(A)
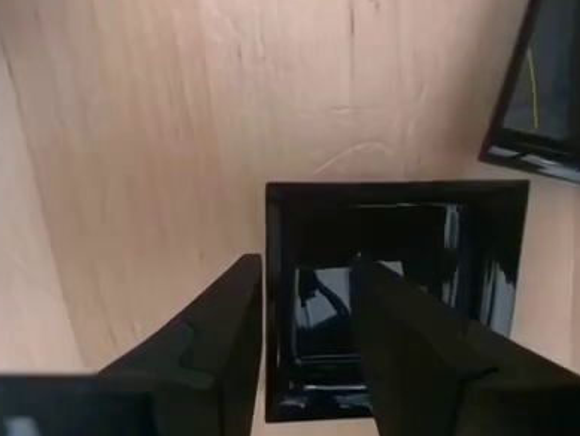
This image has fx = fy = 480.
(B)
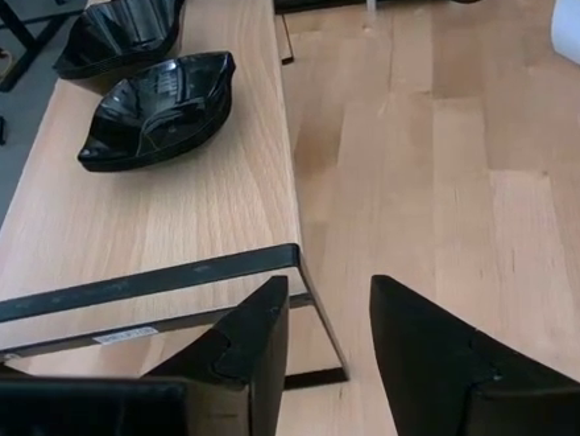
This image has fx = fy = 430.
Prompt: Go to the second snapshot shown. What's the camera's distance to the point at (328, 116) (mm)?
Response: Around 477mm.

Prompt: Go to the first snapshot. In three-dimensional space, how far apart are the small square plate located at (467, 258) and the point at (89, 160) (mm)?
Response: Around 100mm, point to point.

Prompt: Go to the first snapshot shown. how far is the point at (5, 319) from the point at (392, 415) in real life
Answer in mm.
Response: Somewhere around 103mm.

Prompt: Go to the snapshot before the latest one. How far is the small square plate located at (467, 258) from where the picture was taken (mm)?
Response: 129mm or so.

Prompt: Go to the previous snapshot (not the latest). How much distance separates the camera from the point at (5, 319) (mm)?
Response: 127mm.

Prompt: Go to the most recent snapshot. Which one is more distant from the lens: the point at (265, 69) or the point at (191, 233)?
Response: My answer is the point at (265, 69).

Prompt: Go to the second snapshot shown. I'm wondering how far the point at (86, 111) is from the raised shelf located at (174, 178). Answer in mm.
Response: My estimate is 121mm.

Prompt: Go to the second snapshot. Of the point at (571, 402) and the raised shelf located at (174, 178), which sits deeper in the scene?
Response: The raised shelf located at (174, 178) is farther.

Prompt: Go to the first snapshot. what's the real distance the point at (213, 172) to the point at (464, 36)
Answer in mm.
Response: roughly 71mm

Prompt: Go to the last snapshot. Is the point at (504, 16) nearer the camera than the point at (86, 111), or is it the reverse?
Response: Going with the point at (86, 111).

